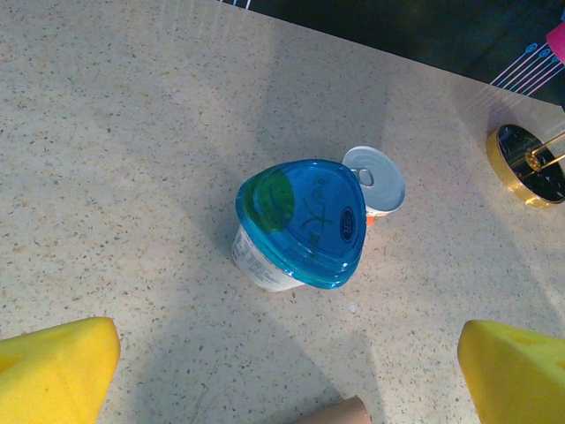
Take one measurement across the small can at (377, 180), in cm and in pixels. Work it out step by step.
Physical size ≈ 7.5 cm
Edge pixels: (362, 146), (391, 211)
Size in the image = √((391 − 362)² + (211 − 146)²) = 71 px
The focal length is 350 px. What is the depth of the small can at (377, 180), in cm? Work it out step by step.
Depth = focal length × physical size ÷ size in the image = 350 × 7.5 ÷ 71 = 37.0 cm
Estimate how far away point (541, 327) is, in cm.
42.8
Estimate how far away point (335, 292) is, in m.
0.339
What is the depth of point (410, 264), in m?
0.391
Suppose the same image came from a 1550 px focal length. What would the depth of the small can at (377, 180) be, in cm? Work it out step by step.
Depth = focal length × physical size ÷ size in the image = 1550 × 7.5 ÷ 71 = 163.7 cm
